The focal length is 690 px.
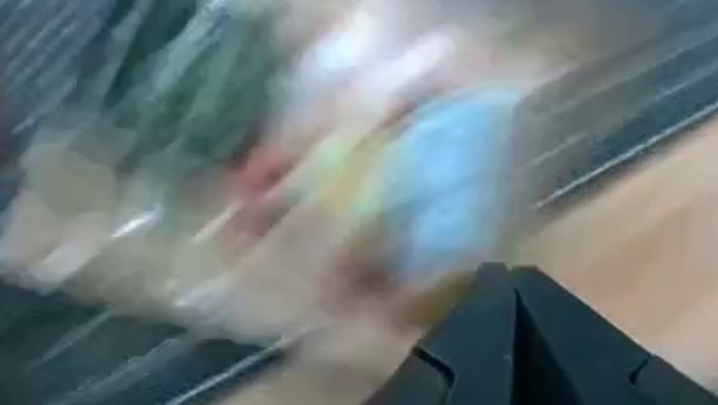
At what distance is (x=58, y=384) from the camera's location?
10.4 centimetres

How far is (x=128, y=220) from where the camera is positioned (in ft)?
0.366

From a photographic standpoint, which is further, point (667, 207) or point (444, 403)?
point (667, 207)

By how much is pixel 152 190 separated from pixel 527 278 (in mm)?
60

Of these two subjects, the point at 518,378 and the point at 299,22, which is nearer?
the point at 518,378

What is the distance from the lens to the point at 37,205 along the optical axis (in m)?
0.111

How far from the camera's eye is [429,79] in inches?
5.02

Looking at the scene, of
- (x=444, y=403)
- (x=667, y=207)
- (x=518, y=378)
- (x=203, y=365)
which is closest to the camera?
(x=444, y=403)

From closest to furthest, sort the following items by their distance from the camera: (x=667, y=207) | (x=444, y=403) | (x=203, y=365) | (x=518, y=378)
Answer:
(x=444, y=403)
(x=518, y=378)
(x=203, y=365)
(x=667, y=207)

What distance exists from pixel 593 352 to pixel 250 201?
0.204 feet

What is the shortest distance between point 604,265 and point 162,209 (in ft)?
0.251

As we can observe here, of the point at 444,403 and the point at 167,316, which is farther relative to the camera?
the point at 167,316

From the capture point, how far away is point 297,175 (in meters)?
0.118

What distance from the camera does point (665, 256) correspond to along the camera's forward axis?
0.412 ft

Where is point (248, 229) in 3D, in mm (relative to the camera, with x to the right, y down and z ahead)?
(-17, 4, 114)

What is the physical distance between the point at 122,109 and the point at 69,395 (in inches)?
1.74

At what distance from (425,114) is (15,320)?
71 millimetres

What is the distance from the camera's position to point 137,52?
12.1 cm

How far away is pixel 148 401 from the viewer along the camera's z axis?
105 mm

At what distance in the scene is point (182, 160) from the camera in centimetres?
11.6

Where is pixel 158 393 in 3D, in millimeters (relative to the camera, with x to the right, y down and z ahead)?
(-29, 28, 106)

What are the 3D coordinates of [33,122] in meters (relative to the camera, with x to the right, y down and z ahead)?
(-0.050, -0.013, 0.115)
